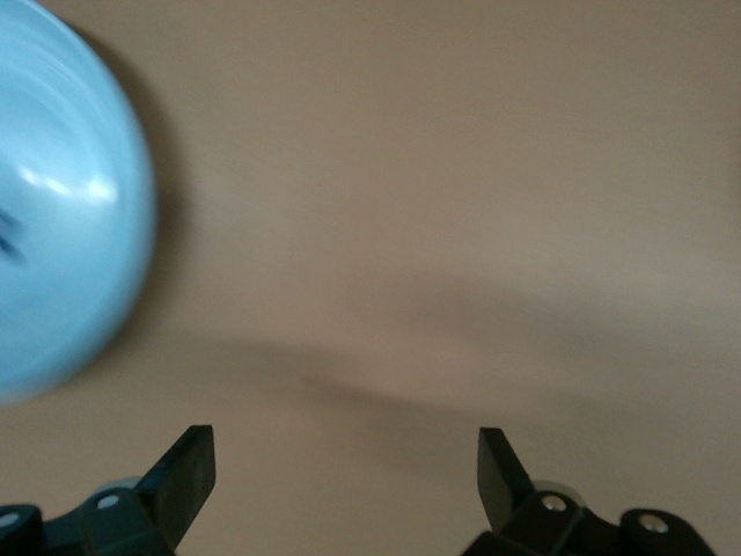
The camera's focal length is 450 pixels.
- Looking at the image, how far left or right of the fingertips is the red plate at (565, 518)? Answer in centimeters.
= not in this picture
- Need depth of the blue plate from the camera. Answer in centimeters. Digits only.
= 22.2
